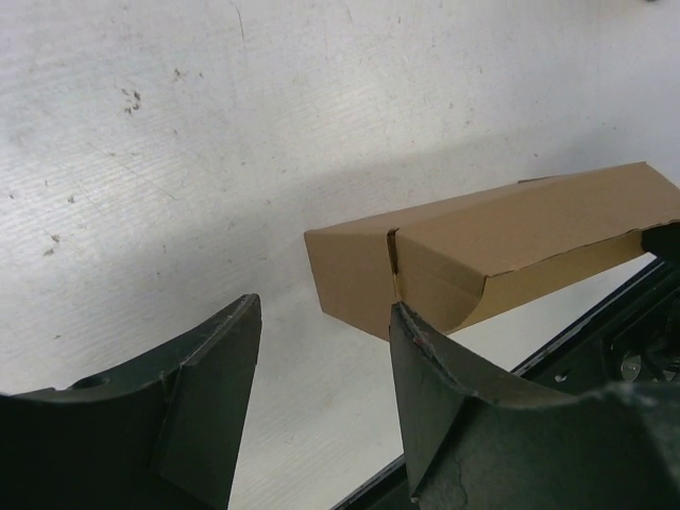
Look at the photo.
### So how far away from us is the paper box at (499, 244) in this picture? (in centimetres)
approx. 15.5 cm

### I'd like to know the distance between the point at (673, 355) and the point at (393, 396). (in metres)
approx. 0.302 m

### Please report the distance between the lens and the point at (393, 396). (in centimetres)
approx. 28.1 cm

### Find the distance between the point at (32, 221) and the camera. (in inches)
approx. 7.4 in

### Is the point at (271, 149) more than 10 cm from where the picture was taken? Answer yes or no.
yes

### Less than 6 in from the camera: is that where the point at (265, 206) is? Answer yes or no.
no

